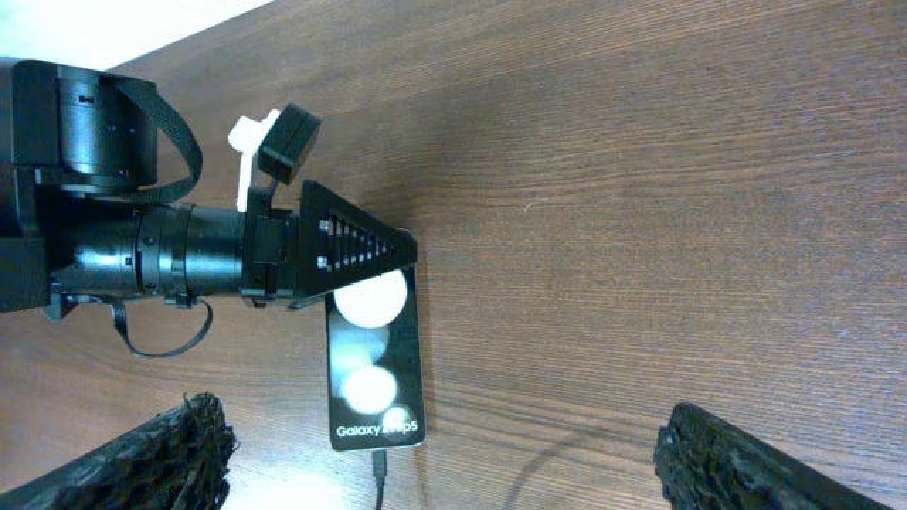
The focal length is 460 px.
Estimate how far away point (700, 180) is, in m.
0.279
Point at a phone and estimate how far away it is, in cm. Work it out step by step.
Location: (376, 405)
Endpoints: (329, 362), (418, 356)
Size in the image = √((418 - 329)² + (362 - 356)²) = 89 px
Actual size ≈ 7.2 cm
Depth = focal length · actual size / size in the image = 460 · 7.2 / 89 = 37.2 cm
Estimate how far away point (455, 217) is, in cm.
35.7
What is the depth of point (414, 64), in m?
0.396
